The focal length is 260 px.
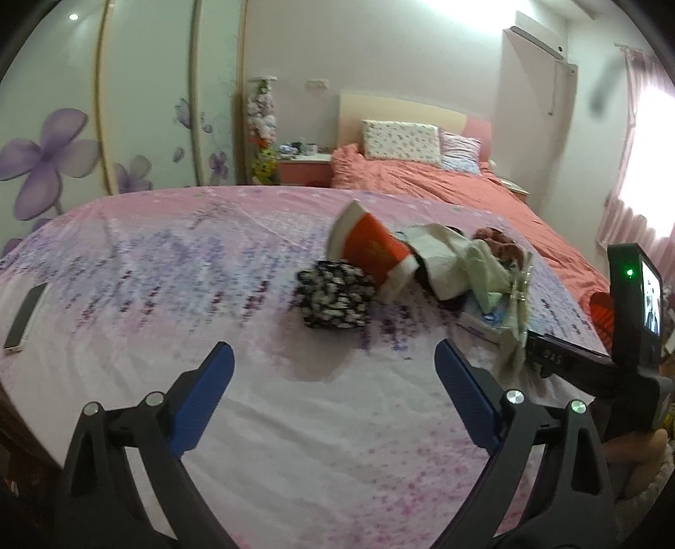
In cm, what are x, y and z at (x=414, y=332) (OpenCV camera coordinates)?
(7.1, 5.0, 22.5)

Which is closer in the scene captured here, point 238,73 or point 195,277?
point 195,277

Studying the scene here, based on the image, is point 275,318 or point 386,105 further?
point 386,105

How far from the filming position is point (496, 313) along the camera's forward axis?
8.65 inches

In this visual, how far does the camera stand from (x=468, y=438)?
142mm

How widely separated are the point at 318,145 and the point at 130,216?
196.8cm

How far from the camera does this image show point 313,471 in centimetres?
12.5

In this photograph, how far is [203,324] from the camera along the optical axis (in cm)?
21.2

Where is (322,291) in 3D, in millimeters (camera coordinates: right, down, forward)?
(-11, 12, 200)

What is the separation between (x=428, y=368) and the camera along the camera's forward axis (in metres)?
0.194

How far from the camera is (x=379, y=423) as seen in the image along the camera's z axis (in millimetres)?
155

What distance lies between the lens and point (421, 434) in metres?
0.148

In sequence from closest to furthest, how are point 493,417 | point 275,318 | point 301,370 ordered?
point 493,417, point 301,370, point 275,318

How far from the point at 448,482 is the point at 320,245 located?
291 millimetres

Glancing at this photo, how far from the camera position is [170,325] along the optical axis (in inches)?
8.08

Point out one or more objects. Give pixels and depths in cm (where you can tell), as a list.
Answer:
- phone (25, 315)
- black floral pouch (336, 296): 20.1 cm
- bed (443, 178): 166.0 cm

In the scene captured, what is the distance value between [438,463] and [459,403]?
0.089 metres

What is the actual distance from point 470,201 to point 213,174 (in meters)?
1.690
